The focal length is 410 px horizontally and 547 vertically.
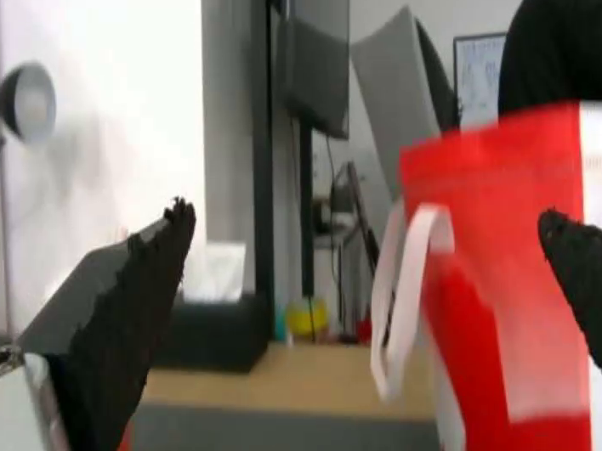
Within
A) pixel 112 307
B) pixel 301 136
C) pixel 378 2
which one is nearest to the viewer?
pixel 112 307

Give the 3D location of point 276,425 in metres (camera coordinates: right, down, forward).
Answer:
(-0.034, 0.214, 0.593)

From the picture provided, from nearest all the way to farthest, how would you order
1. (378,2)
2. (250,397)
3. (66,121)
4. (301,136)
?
(250,397)
(66,121)
(301,136)
(378,2)

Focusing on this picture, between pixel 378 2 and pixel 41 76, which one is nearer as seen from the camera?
pixel 41 76

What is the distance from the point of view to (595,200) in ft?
0.72

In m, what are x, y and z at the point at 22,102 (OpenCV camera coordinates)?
(-0.530, -0.177, 0.819)

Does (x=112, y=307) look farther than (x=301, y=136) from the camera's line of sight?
No

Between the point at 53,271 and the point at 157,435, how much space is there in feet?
2.04

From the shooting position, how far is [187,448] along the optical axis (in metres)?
0.55

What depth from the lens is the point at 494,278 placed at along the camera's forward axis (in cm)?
25.5

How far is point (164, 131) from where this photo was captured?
37.69 inches

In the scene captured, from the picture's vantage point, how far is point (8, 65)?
1.04m

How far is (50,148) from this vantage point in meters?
1.03

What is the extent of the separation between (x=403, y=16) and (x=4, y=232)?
140.8cm

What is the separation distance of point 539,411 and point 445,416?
0.09 metres

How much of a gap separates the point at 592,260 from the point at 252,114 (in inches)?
38.54

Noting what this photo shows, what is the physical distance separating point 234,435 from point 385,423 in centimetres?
21.2

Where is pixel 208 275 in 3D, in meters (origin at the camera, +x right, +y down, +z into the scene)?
(-0.184, 0.075, 0.844)

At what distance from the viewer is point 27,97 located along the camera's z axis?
0.83 m

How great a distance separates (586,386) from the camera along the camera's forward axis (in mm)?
216

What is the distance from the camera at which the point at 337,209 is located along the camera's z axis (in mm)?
2565

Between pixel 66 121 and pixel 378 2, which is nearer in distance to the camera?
pixel 66 121

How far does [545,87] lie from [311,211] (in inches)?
32.79
